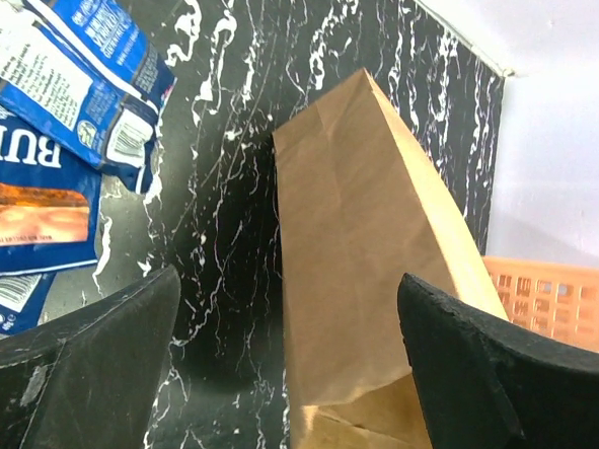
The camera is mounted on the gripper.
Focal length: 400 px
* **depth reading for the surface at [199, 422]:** 400mm
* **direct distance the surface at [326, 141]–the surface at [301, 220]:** 86mm
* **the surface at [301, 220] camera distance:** 331mm
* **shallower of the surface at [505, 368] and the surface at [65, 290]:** the surface at [505, 368]
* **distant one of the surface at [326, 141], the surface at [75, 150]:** the surface at [326, 141]
